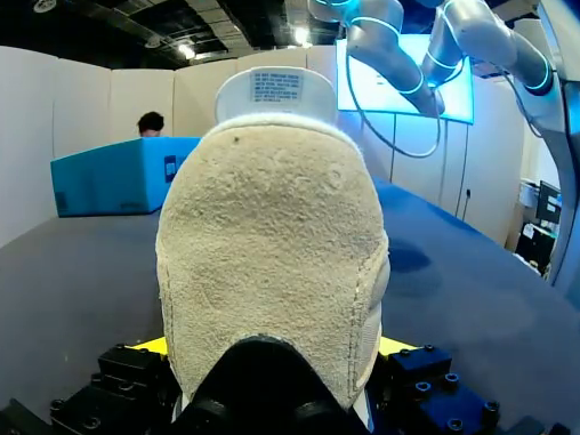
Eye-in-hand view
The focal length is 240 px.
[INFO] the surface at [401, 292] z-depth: 192 millimeters
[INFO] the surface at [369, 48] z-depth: 413 millimeters
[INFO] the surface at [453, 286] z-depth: 199 millimeters
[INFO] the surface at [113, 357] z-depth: 59 millimeters
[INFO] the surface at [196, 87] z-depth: 2327 millimeters
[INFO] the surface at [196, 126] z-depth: 2435 millimeters
